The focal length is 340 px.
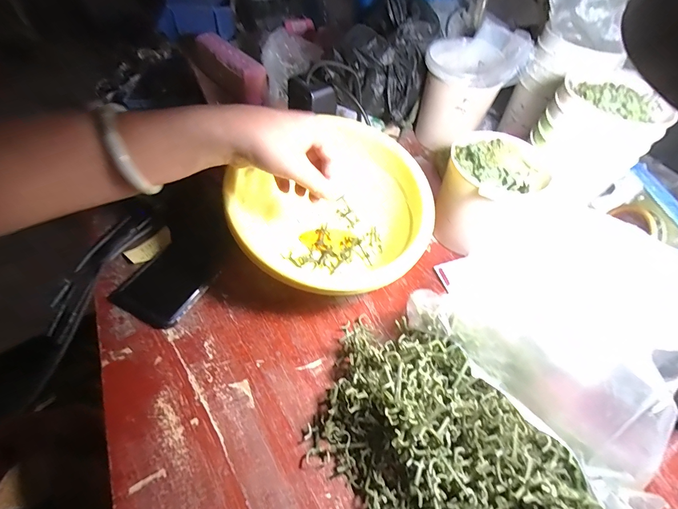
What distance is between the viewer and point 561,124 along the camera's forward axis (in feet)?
1.264

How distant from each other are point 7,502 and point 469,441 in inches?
17.72

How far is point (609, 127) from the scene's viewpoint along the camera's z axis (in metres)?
0.363

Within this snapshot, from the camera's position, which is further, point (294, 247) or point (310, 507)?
point (294, 247)

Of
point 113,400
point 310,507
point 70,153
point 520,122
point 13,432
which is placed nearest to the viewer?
point 70,153

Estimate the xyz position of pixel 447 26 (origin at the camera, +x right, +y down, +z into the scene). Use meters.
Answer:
(0.205, -0.430, 0.645)

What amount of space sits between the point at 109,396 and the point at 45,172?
214mm

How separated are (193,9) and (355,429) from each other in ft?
2.927

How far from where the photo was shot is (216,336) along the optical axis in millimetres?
366

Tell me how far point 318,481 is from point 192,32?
0.920m

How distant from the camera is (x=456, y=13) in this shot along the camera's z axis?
651 mm

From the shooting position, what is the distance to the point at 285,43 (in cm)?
63.9

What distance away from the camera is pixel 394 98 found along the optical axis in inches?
21.88

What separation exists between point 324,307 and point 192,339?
5.74 inches

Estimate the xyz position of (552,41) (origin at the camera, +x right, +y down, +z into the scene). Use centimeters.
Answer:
(28.7, -28.6, 45.9)

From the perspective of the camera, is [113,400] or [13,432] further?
[13,432]

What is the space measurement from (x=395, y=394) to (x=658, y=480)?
0.903ft

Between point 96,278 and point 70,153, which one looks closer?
point 70,153

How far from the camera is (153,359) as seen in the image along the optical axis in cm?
34.5

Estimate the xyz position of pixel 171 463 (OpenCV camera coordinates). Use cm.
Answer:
(-14.4, 18.0, 29.4)

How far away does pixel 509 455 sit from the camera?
10.54 inches

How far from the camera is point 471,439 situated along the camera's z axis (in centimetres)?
27.8

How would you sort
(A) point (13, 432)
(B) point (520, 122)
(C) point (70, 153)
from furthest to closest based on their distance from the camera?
(A) point (13, 432)
(B) point (520, 122)
(C) point (70, 153)
